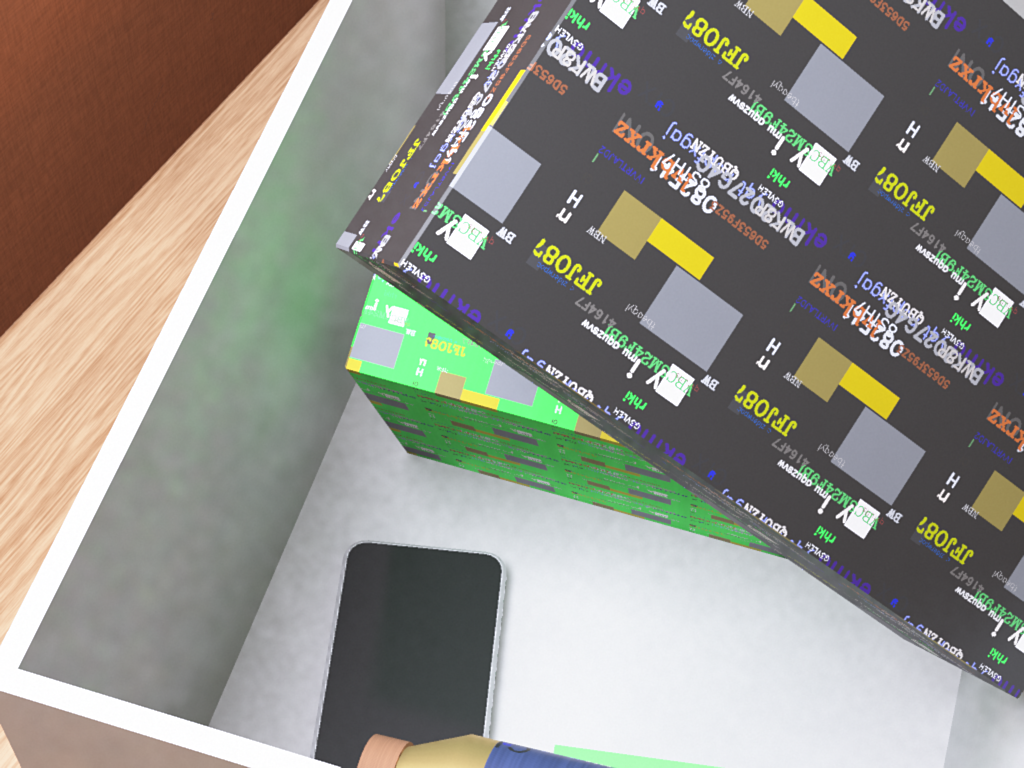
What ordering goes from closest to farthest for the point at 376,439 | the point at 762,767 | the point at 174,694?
the point at 174,694 → the point at 762,767 → the point at 376,439

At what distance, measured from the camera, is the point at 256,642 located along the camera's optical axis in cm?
77.9

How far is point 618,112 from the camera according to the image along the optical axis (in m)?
0.492

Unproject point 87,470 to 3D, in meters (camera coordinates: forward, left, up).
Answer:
(0.826, 0.185, -0.038)

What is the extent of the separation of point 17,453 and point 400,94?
23.1 cm

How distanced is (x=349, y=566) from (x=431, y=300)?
0.301m

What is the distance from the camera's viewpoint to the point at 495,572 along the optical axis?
0.791 metres

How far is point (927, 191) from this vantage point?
1.725 ft

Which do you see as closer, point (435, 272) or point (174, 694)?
point (435, 272)

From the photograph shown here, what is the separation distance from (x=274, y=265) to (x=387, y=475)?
173mm

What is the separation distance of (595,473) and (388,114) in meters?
0.173

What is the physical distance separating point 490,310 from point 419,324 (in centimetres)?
19.2

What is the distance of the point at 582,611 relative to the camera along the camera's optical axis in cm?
79.1

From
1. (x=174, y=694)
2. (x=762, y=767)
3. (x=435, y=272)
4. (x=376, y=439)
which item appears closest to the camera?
(x=435, y=272)

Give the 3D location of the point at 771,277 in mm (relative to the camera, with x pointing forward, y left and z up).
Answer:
(514, -70, 29)

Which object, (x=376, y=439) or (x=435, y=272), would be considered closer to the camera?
(x=435, y=272)

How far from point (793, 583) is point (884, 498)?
0.271 metres

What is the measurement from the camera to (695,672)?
30.60 inches

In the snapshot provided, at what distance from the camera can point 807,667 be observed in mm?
780

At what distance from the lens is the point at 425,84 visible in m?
0.831

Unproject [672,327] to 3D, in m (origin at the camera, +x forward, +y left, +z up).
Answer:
(0.506, -0.043, 0.015)

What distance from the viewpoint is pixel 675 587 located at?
2.621 feet
